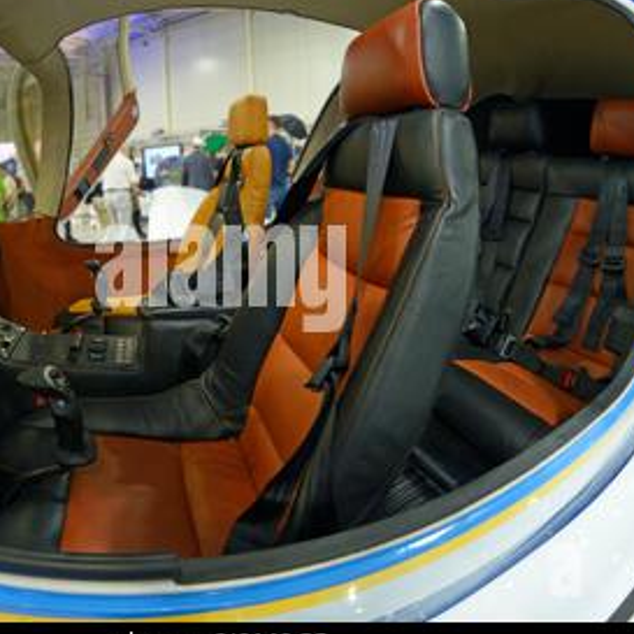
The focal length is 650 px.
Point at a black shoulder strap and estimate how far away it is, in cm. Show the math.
Pixel: (323, 377)
Edges: (258, 549), (393, 121)
Apparent size = sqrt((393 - 258)**2 + (549 - 121)**2) = 449 px
Real size ~ 68.4 cm
Distance from the camera = focal length * real size / apparent size = 650 * 68.4 / 449 = 99.0 cm
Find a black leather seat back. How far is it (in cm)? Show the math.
Pixel: (409, 293)
Edges: (349, 526), (451, 10)
Apparent size = sqrt((451 - 349)**2 + (526 - 10)**2) = 526 px
Real size ~ 70.6 cm
Distance from the camera = focal length * real size / apparent size = 650 * 70.6 / 526 = 87.2 cm
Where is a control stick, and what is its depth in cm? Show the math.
Pixel: (63, 414)
Edges: (40, 368), (87, 463)
Apparent size = sqrt((87 - 40)**2 + (463 - 368)**2) = 106 px
Real size ~ 18.1 cm
Distance from the camera = focal length * real size / apparent size = 650 * 18.1 / 106 = 111.0 cm
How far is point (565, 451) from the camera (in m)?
0.834
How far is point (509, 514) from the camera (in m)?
0.771
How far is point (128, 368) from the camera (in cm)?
161.2
